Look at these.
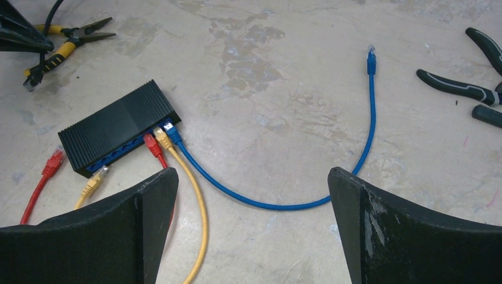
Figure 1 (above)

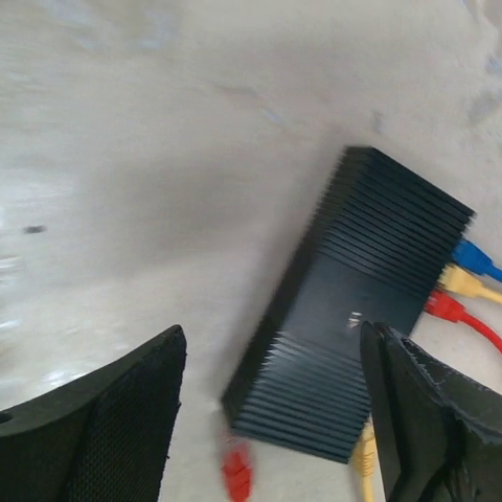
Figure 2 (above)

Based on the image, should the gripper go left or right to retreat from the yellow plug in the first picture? right
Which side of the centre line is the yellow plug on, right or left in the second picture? right
